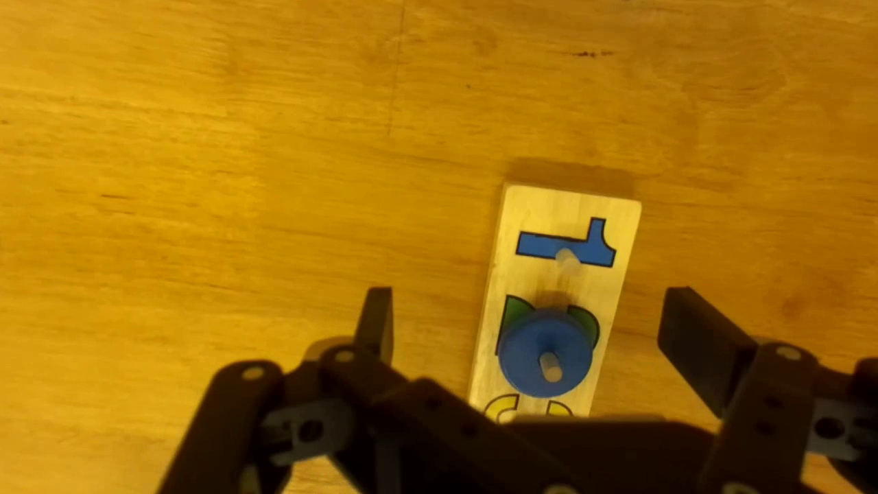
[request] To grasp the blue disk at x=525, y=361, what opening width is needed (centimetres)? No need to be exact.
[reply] 4 centimetres
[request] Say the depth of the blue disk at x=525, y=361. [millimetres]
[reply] 212 millimetres
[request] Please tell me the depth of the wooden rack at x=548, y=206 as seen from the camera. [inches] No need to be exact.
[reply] 8 inches
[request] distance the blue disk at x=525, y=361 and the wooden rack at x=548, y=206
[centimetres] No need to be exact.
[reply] 7 centimetres
